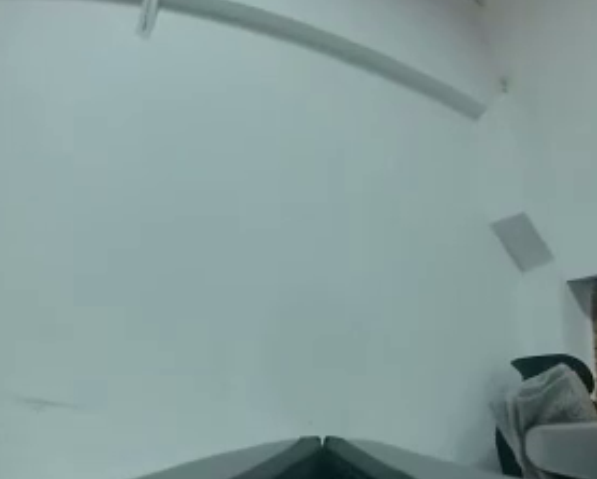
Query: 510 millimeters — is the surface at x=126, y=322 closer than that to the camera? True or false?
Result: False.
Query: Given the surface at x=272, y=307 and the surface at x=302, y=154, return the one farther from the camera.
Result: surface at x=302, y=154
Query: distance camera the surface at x=210, y=106
(in mm) No need to be exact.
Result: 868
Query: how far between the surface at x=272, y=307 and the surface at x=126, y=322
(in mm) No need to be exact.
Result: 330
